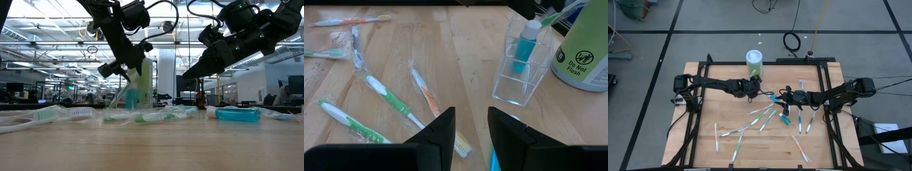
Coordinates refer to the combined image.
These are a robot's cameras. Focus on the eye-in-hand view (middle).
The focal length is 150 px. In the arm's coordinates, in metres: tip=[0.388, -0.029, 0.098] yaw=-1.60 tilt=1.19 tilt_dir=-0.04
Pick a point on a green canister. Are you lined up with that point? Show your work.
Green canister: at (584, 45)
Spot straight below the gripper: (463, 165)
Gap right in the image ~ 0.185 m
Gap up in the image ~ 0.147 m
Image right, in the arm's axes = (cos(yaw), sin(yaw)) = (cos(-1.60), sin(-1.60)) = (-0.029, -1.000)
Image up, in the arm's axes = (-sin(yaw), cos(yaw)) = (1.000, -0.029)
Move = gap right * image right + gap up * image up = 0.185 * (-0.029, -1.000) + 0.147 * (1.000, -0.029) = (0.142, -0.189) m
New position = tip + move = (0.388, -0.029) + (0.142, -0.189) = (0.530, -0.218) m
Length of the move = sqrt(0.142**2 + (-0.189)**2) = 0.236 m
Lined up (within 0.02 m)? 0.236 >= 0.02, so no
